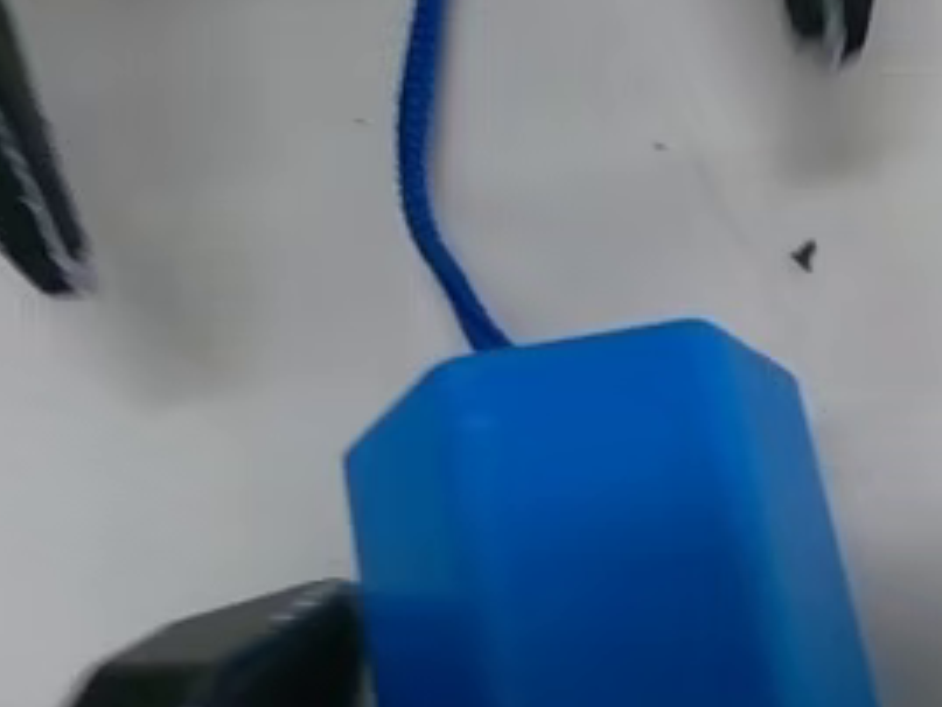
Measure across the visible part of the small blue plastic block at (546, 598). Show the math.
True size ≈ 3.2 cm
Edge pixels: (365, 633), (836, 544)
Size in pixels = √((836 - 365)² + (633 - 544)²) = 479 px
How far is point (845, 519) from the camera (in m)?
0.11
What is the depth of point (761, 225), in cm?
11.3
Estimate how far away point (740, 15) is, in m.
0.12
